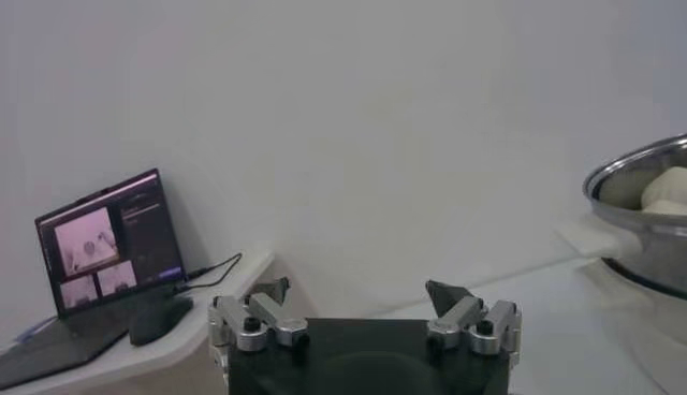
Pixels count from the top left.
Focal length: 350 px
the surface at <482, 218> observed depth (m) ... 0.671
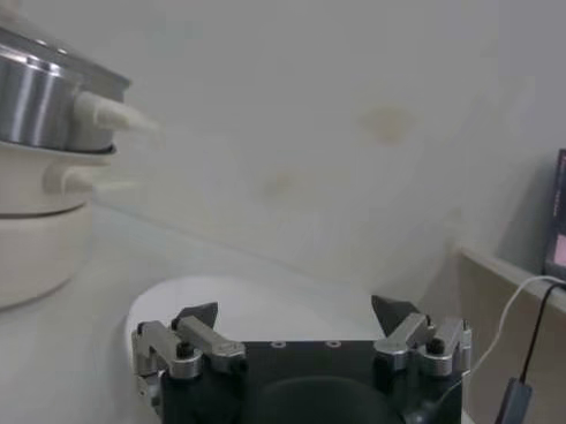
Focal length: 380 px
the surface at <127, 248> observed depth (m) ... 0.555
